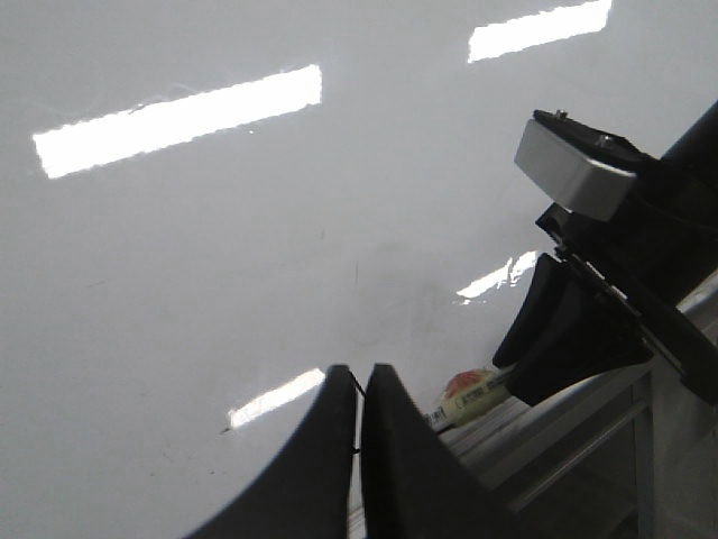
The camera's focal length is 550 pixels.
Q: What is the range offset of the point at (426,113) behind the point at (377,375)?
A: Roughly 0.342 m.
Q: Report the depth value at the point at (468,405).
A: Roughly 0.311 m.
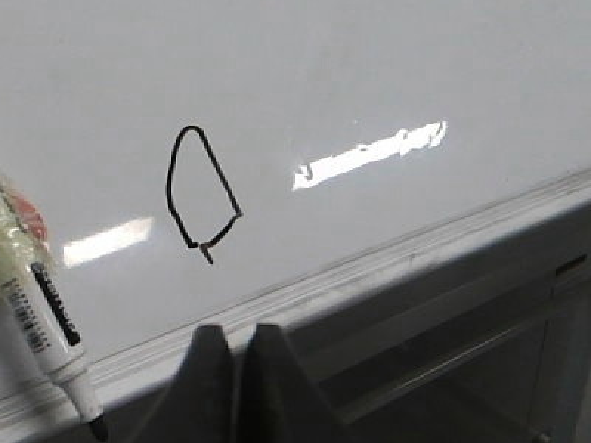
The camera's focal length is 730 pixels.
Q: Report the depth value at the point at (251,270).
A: Roughly 0.293 m.
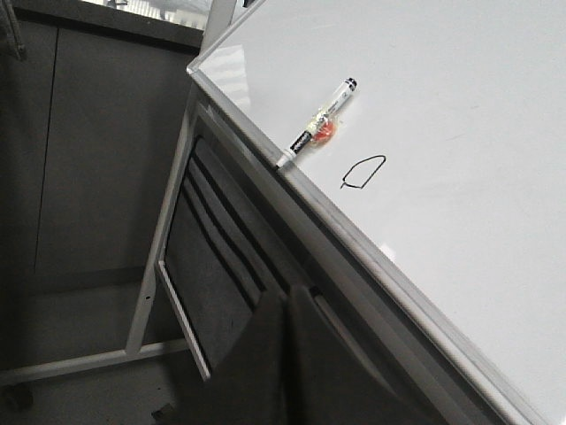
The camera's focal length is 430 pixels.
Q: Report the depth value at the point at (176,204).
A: Roughly 0.851 m.
